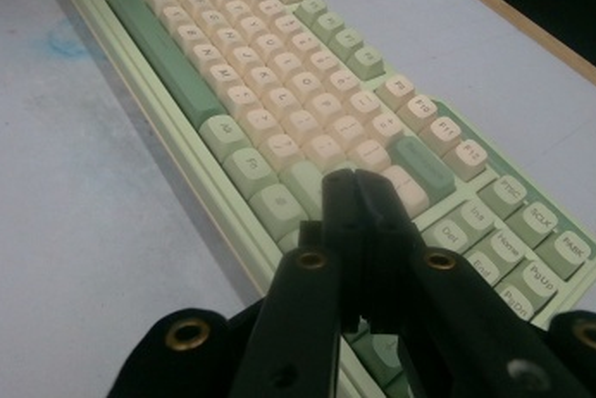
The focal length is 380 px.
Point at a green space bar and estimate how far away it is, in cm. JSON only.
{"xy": [195, 99], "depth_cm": 18.5}
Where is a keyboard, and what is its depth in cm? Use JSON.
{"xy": [279, 104], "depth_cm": 19.4}
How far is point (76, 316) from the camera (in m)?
0.142
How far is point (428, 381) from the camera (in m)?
0.065
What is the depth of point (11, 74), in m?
0.201
